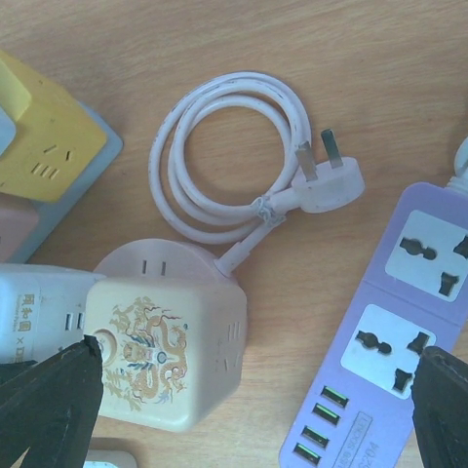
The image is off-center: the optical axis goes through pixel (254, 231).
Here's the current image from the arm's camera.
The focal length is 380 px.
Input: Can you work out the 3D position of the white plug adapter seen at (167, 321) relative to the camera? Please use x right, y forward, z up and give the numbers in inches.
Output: -1.3, 5.9, -1.4
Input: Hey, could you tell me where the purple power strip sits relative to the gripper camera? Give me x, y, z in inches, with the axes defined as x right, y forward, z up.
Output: 3.1, 7.0, -0.8
